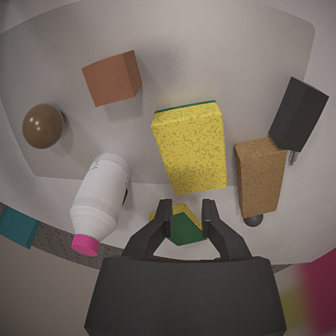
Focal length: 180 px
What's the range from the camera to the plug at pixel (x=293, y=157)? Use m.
0.221
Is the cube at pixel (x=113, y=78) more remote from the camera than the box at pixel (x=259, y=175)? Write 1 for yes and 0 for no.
0
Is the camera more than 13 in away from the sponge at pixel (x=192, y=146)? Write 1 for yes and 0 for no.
0
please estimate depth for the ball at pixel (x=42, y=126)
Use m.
0.164
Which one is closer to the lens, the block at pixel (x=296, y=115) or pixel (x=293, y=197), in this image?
block at pixel (x=296, y=115)
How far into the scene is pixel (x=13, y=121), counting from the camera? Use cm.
21.0
